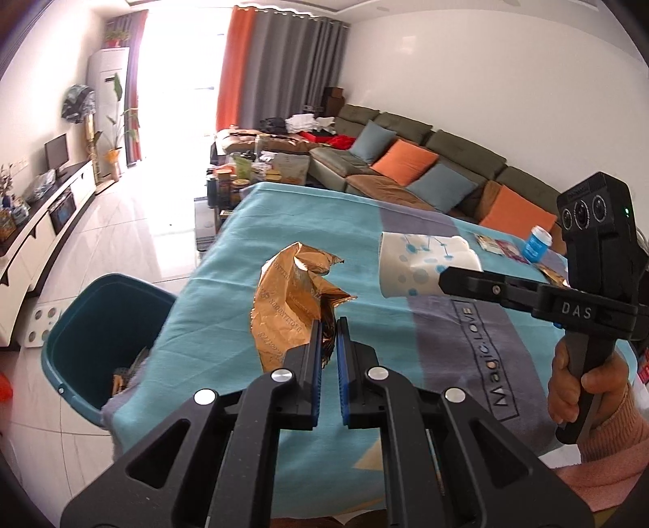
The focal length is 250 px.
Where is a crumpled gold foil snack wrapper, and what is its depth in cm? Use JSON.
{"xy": [290, 297], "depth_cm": 11.8}
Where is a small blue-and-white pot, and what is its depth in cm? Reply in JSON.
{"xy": [538, 244], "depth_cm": 38.7}
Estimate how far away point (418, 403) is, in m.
0.061
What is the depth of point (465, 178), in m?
1.350
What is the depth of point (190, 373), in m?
0.144
